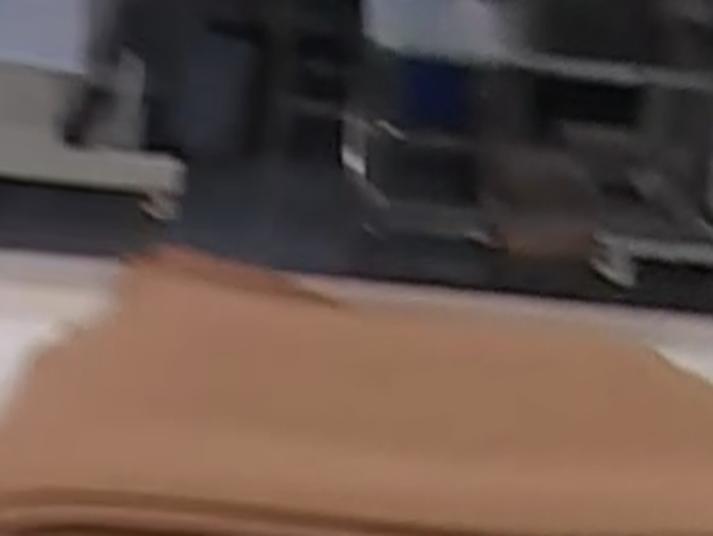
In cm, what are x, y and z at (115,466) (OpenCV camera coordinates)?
(-9.6, 8.0, 53.7)

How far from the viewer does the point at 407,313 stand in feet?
2.423

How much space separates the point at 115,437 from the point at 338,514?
0.104 meters

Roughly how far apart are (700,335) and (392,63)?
199.4 cm

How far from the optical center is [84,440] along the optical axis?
554 mm

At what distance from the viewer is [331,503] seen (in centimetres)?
52.7

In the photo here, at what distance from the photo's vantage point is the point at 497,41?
2.718 metres

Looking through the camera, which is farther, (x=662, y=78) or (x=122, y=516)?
(x=662, y=78)

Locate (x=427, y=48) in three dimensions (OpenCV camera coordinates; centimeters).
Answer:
(14.3, -43.8, 267.8)

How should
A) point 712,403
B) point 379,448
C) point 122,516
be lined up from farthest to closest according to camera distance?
point 712,403
point 379,448
point 122,516

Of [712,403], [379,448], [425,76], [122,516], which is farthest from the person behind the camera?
[425,76]

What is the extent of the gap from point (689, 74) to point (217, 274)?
221.8cm

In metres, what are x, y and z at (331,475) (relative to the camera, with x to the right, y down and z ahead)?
(-0.010, 0.085, 0.541)

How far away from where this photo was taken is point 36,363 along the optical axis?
2.200ft

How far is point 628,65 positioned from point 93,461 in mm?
2457

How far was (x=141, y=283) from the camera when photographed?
0.775 m

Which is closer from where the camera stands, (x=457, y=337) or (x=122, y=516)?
(x=122, y=516)

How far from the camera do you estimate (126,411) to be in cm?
59.1

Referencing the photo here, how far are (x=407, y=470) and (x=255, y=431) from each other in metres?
0.066

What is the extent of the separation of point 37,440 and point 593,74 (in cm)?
238.2

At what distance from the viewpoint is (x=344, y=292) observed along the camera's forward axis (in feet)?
2.514

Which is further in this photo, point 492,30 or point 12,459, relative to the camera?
point 492,30

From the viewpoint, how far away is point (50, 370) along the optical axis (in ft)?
2.178
